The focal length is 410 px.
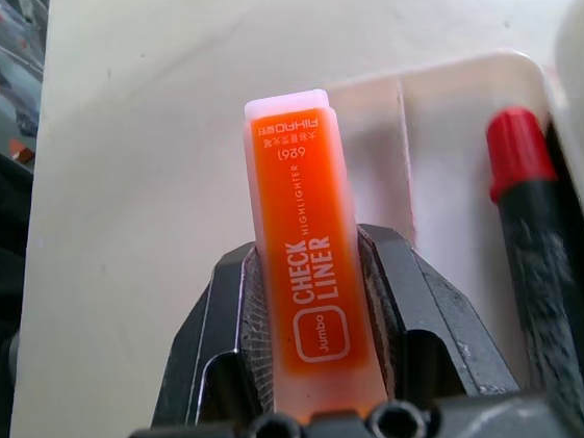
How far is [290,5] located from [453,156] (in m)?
0.135

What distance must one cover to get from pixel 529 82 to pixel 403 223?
0.246 ft

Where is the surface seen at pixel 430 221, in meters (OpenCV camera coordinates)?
(0.048, 0.001, 0.145)

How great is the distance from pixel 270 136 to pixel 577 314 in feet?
0.306

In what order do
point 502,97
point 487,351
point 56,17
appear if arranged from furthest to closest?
point 56,17
point 502,97
point 487,351

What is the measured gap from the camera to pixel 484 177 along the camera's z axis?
14.6 centimetres

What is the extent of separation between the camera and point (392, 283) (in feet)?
0.238

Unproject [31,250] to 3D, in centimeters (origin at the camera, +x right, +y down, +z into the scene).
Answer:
(-12.9, 1.5, 19.7)

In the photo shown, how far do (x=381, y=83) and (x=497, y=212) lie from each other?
77 millimetres

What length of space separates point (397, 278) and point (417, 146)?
9.8 centimetres

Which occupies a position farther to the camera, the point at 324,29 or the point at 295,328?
the point at 324,29

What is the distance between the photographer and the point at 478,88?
16.5 centimetres

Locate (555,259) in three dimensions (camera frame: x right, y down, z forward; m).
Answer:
(0.073, 0.011, 0.116)

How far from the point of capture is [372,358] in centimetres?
9.0

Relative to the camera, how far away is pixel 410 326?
0.210 feet

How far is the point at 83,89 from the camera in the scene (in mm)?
246

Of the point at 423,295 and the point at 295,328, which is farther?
the point at 295,328

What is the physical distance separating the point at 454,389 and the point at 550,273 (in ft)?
0.250

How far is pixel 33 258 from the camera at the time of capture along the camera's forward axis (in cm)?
19.4

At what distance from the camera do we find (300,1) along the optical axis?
0.228 meters

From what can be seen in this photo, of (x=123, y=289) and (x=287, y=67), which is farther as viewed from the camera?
(x=287, y=67)

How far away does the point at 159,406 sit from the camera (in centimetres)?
5.8

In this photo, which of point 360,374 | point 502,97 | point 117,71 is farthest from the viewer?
point 117,71
